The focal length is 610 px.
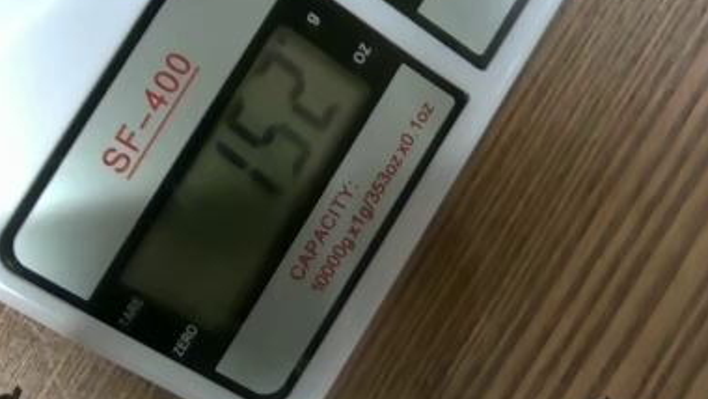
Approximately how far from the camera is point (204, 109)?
0.101m

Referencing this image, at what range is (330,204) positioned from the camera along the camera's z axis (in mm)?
107

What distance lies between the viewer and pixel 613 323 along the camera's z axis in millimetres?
134

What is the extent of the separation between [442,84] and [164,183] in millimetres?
52

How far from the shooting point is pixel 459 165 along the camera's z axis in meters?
0.113

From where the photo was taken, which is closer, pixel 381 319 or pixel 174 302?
pixel 174 302

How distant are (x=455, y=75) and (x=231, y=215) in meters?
0.048

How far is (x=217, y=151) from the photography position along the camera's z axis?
10.2 centimetres

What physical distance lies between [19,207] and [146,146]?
0.88 inches

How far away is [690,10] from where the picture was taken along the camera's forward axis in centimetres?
13.8

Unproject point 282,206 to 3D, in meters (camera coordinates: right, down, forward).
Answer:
(-0.013, 0.001, 0.105)

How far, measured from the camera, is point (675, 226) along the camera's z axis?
137mm

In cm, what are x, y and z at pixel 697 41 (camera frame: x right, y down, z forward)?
(7.6, -3.5, 13.8)

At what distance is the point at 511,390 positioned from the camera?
131 millimetres

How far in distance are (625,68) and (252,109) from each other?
84 mm

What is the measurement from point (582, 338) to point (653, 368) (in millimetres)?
18

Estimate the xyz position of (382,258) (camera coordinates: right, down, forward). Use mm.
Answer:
(5, 11, 110)

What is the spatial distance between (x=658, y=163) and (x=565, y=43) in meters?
0.034

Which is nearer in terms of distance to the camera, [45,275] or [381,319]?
[45,275]

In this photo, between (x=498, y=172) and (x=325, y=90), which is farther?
(x=498, y=172)

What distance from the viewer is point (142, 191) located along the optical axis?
0.099m
